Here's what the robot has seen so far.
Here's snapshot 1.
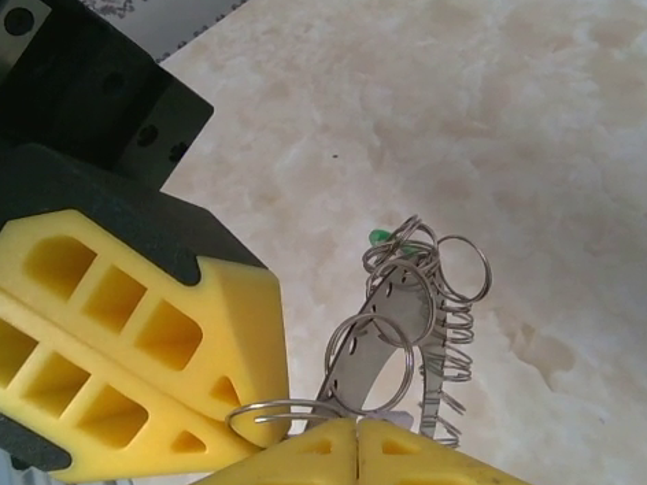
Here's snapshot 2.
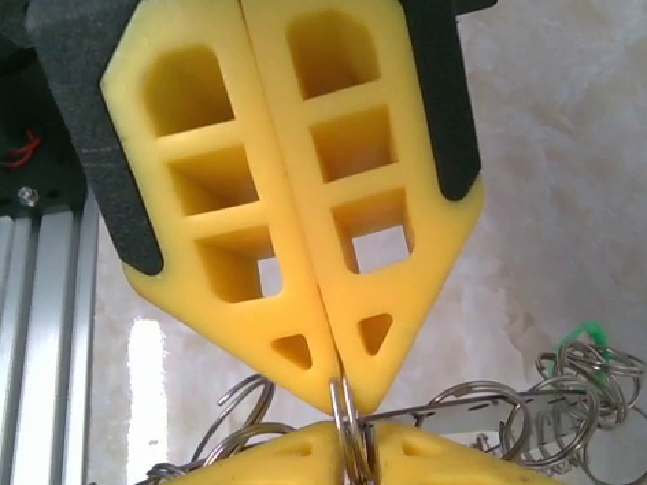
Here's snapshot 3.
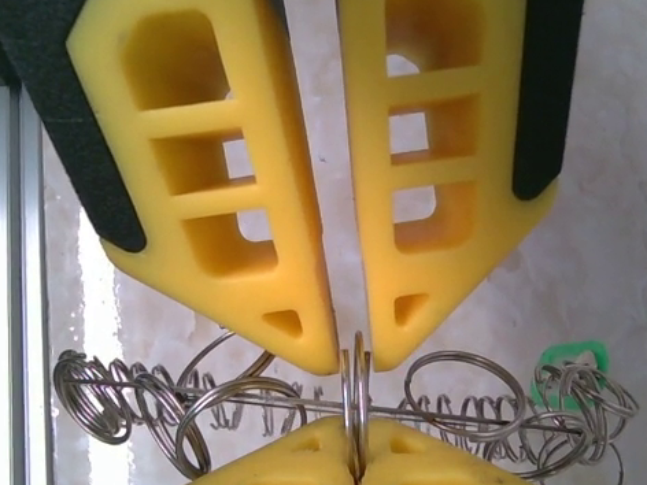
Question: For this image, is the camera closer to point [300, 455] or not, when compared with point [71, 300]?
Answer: yes

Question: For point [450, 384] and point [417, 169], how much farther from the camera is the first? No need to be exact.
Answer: 248 mm

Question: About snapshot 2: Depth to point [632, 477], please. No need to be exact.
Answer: 292 mm

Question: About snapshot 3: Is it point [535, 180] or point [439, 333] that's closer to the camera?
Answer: point [535, 180]

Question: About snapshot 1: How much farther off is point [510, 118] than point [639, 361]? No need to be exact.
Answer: 115 mm

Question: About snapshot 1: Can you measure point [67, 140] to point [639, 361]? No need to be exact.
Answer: 314 mm

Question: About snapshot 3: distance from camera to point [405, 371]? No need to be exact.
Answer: 318 mm

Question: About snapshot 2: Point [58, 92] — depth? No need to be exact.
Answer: 74 mm

